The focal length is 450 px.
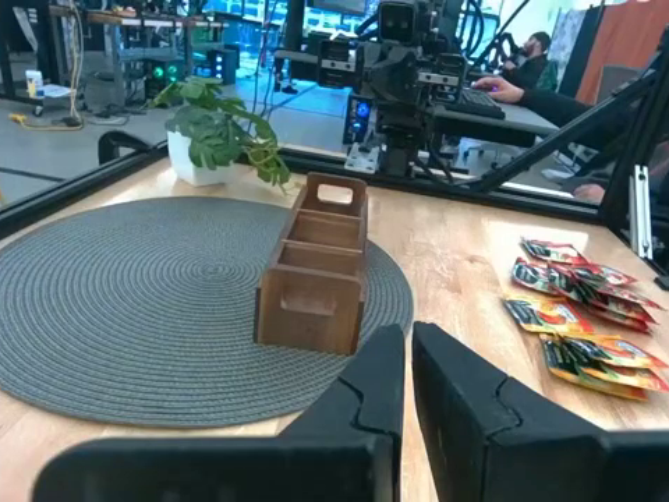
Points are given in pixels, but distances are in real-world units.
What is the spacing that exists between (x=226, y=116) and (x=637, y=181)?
2.103ft

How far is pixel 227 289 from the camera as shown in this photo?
41.4cm

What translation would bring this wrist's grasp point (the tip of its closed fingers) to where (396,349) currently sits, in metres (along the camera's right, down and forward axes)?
(-0.005, -0.001, -0.020)

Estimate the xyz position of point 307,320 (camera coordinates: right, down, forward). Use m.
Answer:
(-0.020, 0.053, 0.346)

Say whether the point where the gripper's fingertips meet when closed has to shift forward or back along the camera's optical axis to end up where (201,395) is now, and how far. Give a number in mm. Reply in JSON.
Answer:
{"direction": "forward", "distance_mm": 190}

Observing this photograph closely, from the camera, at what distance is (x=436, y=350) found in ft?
0.285

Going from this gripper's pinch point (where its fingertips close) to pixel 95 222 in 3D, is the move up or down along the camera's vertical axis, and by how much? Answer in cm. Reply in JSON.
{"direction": "up", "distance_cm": 5.0}

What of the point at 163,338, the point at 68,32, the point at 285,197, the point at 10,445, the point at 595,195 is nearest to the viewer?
the point at 10,445

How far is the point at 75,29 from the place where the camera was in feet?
11.826

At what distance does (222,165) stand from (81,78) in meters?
3.867

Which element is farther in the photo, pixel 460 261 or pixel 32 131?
pixel 32 131

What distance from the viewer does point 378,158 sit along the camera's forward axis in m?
0.762

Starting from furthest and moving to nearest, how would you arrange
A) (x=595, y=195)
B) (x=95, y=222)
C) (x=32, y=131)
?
1. (x=32, y=131)
2. (x=595, y=195)
3. (x=95, y=222)

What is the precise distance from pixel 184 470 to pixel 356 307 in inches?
11.98

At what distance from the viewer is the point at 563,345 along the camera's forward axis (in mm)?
371

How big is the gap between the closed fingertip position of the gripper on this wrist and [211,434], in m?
0.209

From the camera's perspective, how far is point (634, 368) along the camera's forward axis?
349 millimetres

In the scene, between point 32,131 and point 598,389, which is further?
point 32,131

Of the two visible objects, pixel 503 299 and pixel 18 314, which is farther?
pixel 503 299

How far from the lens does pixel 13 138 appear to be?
311.9 centimetres

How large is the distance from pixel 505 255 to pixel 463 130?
2.799ft

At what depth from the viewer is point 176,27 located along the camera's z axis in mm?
3823

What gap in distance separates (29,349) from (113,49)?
13.283ft

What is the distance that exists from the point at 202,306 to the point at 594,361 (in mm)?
325

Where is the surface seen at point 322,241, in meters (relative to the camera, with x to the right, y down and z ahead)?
(-0.010, -0.008, 0.428)

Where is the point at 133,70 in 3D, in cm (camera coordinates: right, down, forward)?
(-169.2, -152.3, 391.3)

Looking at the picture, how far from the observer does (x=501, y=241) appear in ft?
1.980
